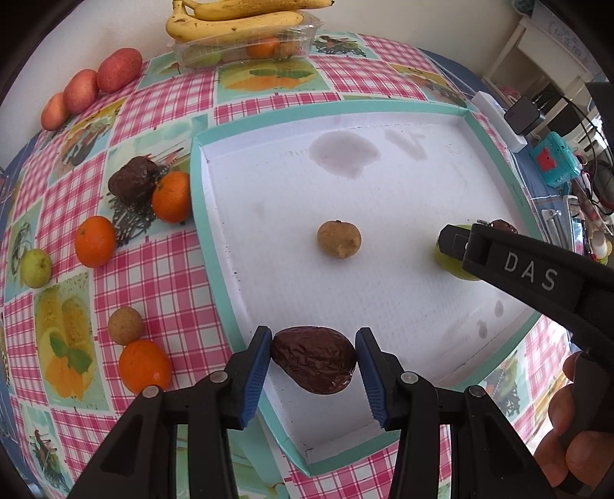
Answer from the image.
The small tan round fruit at pixel 339,239 measures 3 cm across.
Of the dark brown wrinkled avocado-like fruit at pixel 314,365 and the small tan round fruit at pixel 339,239, the lower depth value goes to the dark brown wrinkled avocado-like fruit.
